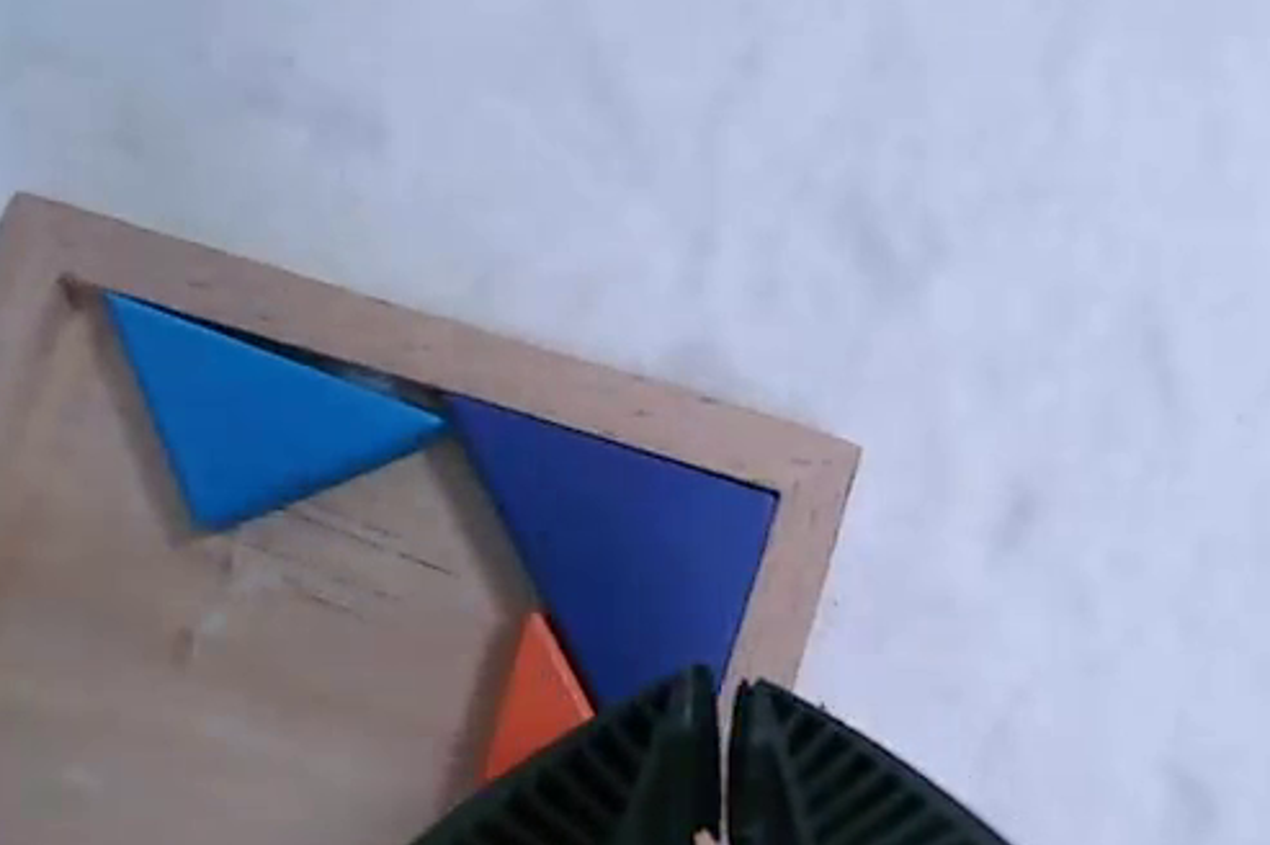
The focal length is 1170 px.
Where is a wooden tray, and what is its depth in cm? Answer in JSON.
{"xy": [199, 730], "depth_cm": 15.6}
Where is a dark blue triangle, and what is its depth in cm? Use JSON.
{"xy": [640, 544], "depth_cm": 15.7}
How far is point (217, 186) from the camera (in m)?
0.168
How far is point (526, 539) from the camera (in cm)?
15.7
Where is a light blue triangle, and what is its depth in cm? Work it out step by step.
Position in the image: (261, 428)
Edges: (210, 530), (276, 356)
Apparent size = √((276 − 210)² + (530 − 356)²) = 186 px
Actual size ≈ 2.5 cm
Depth = focal length × actual size / apparent size = 1170 × 2.5 / 186 = 15.7 cm
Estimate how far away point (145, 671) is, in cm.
15.6
